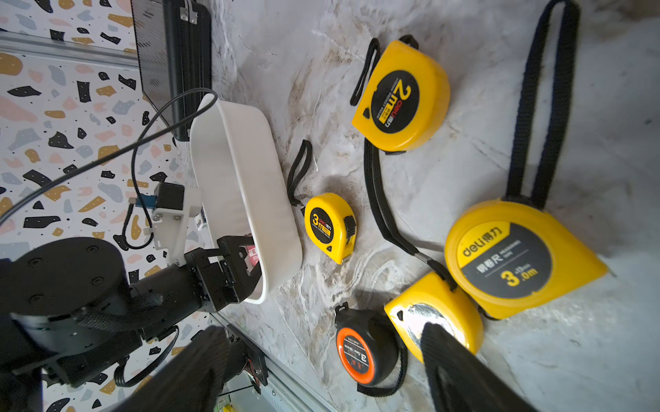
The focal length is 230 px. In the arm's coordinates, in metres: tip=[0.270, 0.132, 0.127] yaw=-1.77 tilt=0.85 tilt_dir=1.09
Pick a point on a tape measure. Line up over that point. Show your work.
Tape measure: at (331, 226)
Going straight down, the gripper lands at: (442, 252)
Offset right in the image ~ -0.088 m
Offset up in the image ~ 0.002 m
Image right, in the arm's axes = (cos(yaw), sin(yaw)) = (cos(-1.77), sin(-1.77)) = (-0.198, -0.980)
Image up, in the arm's axes = (-sin(yaw), cos(yaw)) = (0.980, -0.198)
Move = offset right * image right + offset up * image up = -0.088 * (-0.198, -0.980) + 0.002 * (0.980, -0.198) = (0.019, 0.086) m
Goal = tip + move = (0.270, 0.132) + (0.019, 0.086) = (0.289, 0.218) m
Distance to move = sqrt(0.019**2 + 0.086**2) = 0.088 m
Lined up before the move (within 0.02 m)? 0.088 >= 0.02, so no
